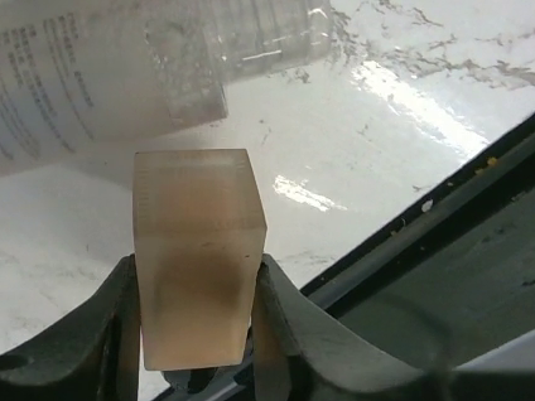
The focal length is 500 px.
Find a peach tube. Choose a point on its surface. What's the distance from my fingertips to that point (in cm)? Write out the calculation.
Where the fingertips would meet: at (201, 263), depth ~ 14.9 cm
Peach tube: at (198, 255), depth ~ 12.4 cm
Ahead = object depth - fingertip depth = 12.4 - 14.9 = -2.5 cm
Right of the fingertips ~ 0.0 cm
Down from the fingertips ~ -0.5 cm
Distance = sqrt(ahead**2 + right**2 + down**2) = sqrt((-2.5)**2 + 0.0**2 + (-0.5)**2) = 2.5 cm
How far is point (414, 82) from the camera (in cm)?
14.9
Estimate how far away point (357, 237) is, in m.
0.205
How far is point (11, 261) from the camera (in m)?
0.189
